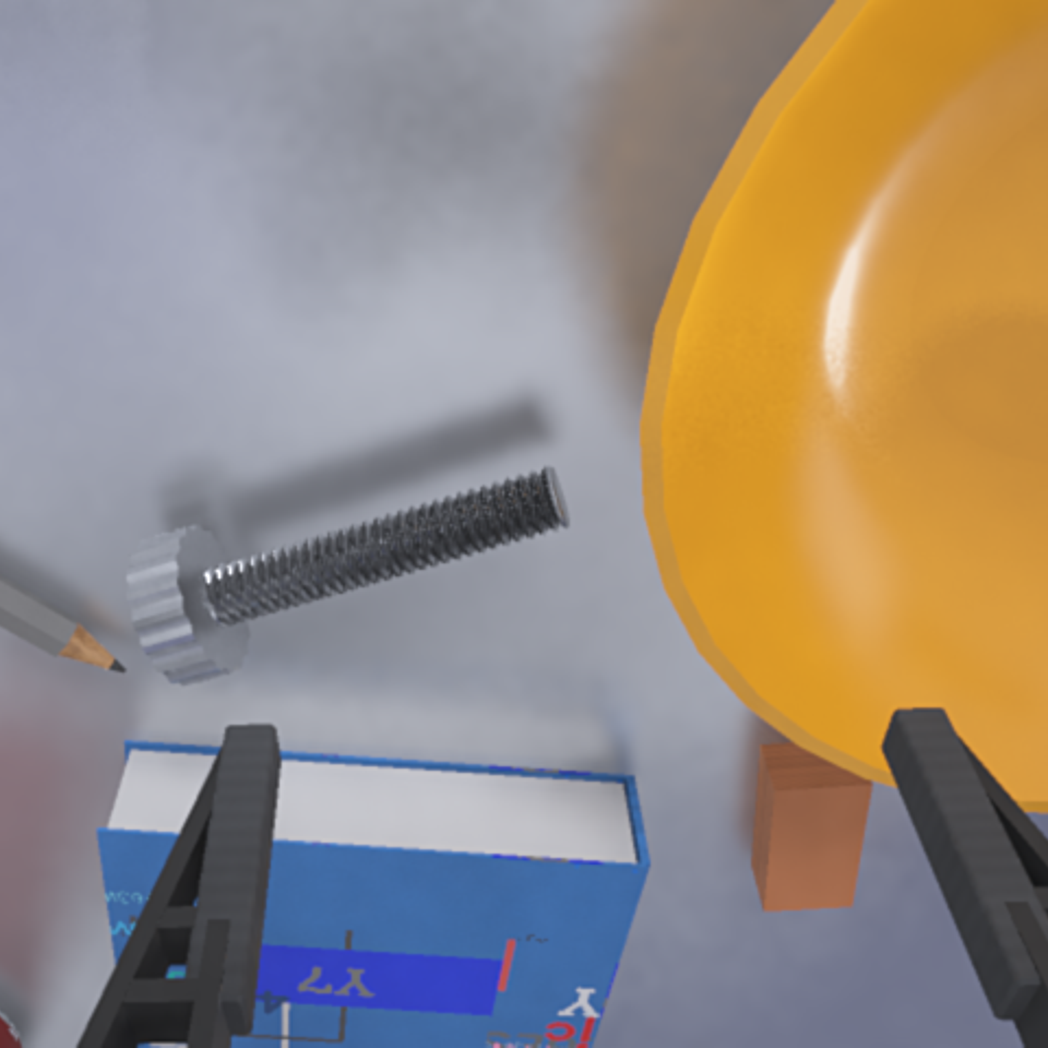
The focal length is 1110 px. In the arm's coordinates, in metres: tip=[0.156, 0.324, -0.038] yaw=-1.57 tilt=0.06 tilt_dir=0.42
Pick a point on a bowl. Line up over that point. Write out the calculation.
Bowl: at (1020, 396)
Going straight down, the gripper lands at: (549, 508)
Offset right in the picture ≈ 0.081 m
Offset up in the picture ≈ 0.013 m
Picture right, in the arm's axes = (cos(yaw), sin(yaw)) = (cos(-1.57), sin(-1.57)) = (0.001, -1.000)
Picture up, in the arm's axes = (-sin(yaw), cos(yaw)) = (1.000, 0.001)
Move = offset right × picture right + offset up × picture up = 0.081 × (0.001, -1.000) + 0.013 × (1.000, 0.001) = (0.013, -0.081) m
New position = tip + move = (0.156, 0.324) + (0.013, -0.081) = (0.169, 0.243) m
Length of the move = √(0.013² + (-0.081)²) = 0.082 m
Already lined up (within 0.02 m)? 0.082 ≥ 0.02, so no
